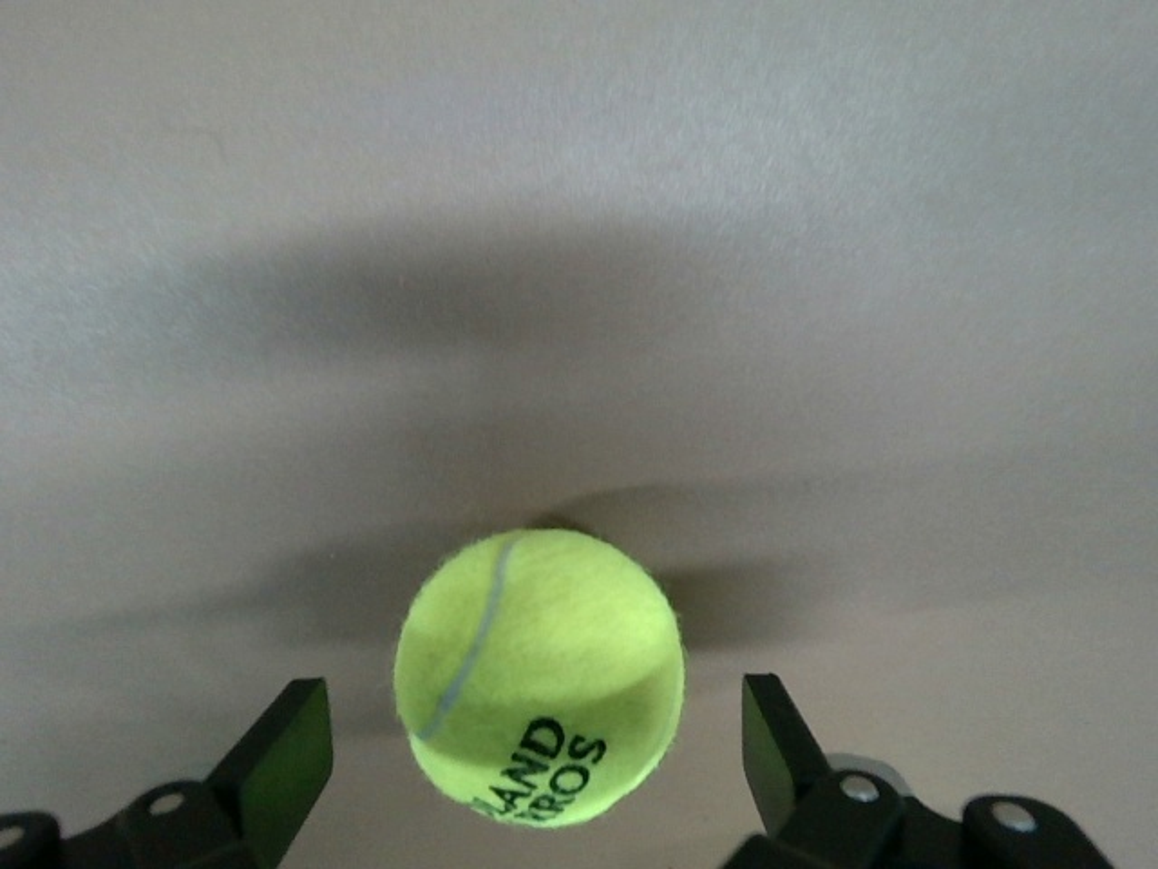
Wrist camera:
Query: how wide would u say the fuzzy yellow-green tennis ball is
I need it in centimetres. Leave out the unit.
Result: 6.5
